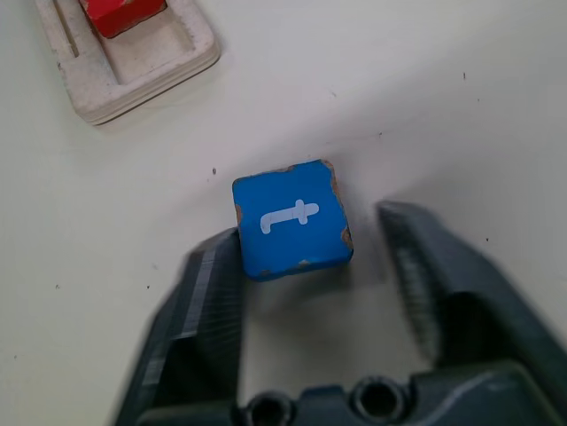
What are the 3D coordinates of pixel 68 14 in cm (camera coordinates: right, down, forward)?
(-8.0, -7.6, 13.2)

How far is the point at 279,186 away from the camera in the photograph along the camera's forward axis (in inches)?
4.02

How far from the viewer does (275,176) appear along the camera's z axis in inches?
4.07

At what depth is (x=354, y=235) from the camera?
0.355 feet

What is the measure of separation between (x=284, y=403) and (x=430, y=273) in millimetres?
37

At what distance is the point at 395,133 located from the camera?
117 mm

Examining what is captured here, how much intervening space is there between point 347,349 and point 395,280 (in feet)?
0.078

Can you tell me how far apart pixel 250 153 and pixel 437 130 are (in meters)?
0.063

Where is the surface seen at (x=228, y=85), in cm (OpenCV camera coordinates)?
(-1.9, -4.8, 13.1)

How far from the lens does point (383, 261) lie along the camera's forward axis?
10.4cm

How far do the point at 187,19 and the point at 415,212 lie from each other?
108 millimetres

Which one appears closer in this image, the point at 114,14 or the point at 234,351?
the point at 234,351

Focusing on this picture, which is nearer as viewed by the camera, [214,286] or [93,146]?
[214,286]

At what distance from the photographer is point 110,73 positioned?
0.126 metres

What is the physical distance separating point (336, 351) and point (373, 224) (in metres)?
0.039

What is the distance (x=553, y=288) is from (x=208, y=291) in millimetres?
93

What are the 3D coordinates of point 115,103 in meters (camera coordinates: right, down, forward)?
(-0.059, -0.039, 0.125)

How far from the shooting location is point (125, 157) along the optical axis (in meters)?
0.125

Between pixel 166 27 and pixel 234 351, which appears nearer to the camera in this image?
pixel 234 351

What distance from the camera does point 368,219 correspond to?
0.109 meters

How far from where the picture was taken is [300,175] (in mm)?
103
